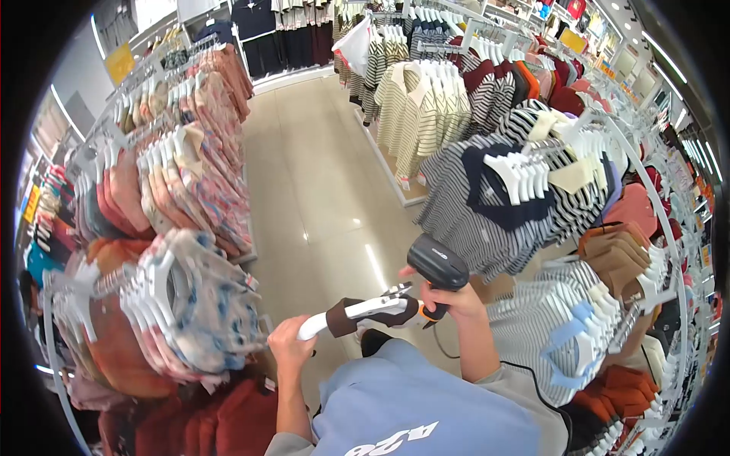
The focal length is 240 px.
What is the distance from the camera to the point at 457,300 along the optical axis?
0.339m

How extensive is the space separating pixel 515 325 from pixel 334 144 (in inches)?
76.50

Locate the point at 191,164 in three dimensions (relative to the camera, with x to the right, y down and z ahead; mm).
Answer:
(-623, -257, 595)

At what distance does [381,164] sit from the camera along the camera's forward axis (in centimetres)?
194.7

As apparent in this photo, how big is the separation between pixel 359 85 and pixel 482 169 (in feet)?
3.835

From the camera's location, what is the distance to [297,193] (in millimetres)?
1715

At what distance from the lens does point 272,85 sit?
2.309m

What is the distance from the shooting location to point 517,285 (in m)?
0.663

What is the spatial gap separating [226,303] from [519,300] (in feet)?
3.205

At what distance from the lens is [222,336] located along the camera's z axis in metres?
0.551

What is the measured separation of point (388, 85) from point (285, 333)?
1082mm

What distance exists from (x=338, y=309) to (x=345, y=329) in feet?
0.200

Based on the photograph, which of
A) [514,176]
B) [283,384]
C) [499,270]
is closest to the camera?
[283,384]

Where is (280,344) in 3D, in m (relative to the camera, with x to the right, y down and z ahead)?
(-0.175, 0.199, 0.385)

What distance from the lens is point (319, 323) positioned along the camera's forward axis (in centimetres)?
42.8

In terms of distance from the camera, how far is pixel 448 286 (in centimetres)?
33.2

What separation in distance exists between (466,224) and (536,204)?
0.272m

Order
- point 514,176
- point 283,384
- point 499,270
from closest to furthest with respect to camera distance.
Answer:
point 283,384
point 514,176
point 499,270

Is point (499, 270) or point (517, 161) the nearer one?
point (517, 161)

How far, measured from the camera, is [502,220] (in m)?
0.610

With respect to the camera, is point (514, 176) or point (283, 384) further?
point (514, 176)

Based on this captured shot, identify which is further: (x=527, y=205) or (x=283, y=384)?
(x=527, y=205)

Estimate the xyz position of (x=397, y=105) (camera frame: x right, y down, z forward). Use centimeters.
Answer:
(11.5, -62.8, 97.0)
